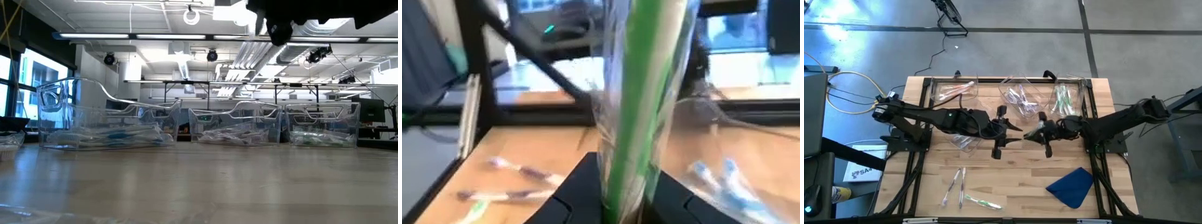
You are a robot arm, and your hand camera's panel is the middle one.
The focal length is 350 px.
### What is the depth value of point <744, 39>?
135.9 in

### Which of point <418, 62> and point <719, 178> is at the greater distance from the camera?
point <418, 62>

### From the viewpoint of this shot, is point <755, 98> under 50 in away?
yes

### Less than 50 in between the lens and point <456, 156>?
yes

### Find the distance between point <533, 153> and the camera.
22.8 in

